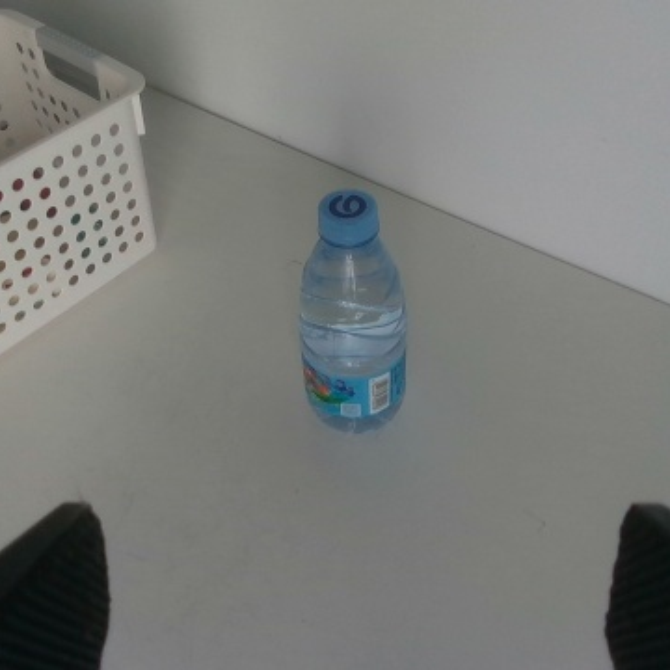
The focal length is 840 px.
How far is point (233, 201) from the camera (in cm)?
72.0
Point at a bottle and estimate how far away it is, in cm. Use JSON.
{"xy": [350, 289], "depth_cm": 46.1}
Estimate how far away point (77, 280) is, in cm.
61.8
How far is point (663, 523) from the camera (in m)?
0.11
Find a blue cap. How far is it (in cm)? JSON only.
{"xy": [347, 205], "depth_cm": 44.7}
